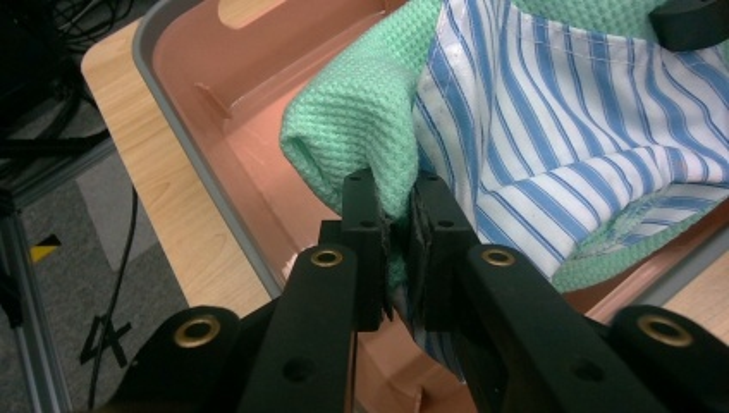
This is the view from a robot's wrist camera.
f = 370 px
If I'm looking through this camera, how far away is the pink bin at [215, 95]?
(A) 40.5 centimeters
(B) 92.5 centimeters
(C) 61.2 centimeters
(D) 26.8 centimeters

D

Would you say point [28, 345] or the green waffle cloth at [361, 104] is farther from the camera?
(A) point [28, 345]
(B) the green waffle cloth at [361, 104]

A

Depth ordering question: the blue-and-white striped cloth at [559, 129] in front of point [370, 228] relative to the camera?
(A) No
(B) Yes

A

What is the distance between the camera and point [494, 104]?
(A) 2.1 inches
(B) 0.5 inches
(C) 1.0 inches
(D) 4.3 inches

D

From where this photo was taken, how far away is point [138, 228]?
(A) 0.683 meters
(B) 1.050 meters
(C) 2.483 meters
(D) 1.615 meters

B

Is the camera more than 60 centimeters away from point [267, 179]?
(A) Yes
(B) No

B

